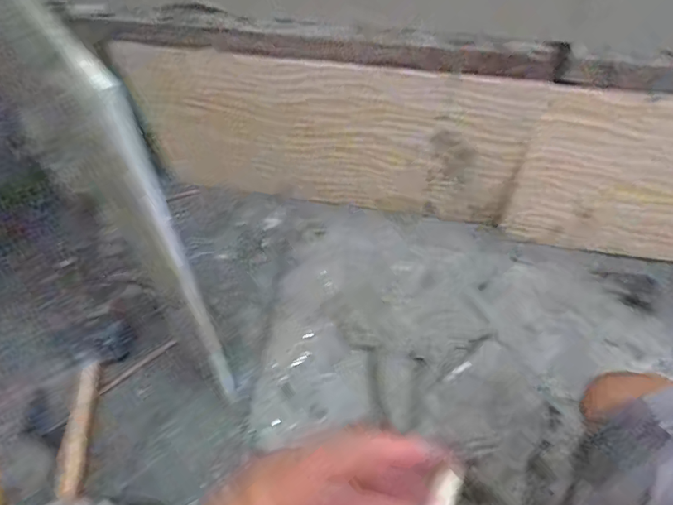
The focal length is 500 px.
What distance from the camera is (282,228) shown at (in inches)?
36.28

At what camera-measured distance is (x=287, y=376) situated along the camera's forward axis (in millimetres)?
787

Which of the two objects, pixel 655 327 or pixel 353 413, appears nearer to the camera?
pixel 353 413

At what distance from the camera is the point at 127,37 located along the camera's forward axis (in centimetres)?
73.2

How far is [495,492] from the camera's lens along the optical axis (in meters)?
0.697

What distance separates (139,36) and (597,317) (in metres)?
0.834

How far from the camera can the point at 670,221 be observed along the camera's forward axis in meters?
0.792

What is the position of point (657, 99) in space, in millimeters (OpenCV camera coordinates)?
(405, -193, 636)

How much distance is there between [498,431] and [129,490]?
0.539 m

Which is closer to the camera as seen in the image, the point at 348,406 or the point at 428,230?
the point at 348,406

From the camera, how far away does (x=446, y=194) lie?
84.3 centimetres

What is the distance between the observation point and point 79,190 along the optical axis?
905 millimetres

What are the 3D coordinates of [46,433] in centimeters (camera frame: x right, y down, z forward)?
(-48.1, 30.0, 83.7)

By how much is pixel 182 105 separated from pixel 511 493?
76.6 cm

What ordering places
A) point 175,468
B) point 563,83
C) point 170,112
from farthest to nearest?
1. point 170,112
2. point 175,468
3. point 563,83

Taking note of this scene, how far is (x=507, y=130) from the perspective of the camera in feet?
2.368

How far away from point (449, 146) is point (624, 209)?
0.300 meters

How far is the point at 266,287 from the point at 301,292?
0.217ft

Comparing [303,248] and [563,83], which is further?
[303,248]

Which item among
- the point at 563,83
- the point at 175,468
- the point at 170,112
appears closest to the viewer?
the point at 563,83

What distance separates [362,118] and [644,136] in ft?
1.287

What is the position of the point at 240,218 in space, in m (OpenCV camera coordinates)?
(-0.180, -0.063, 0.945)

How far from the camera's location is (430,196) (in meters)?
0.855
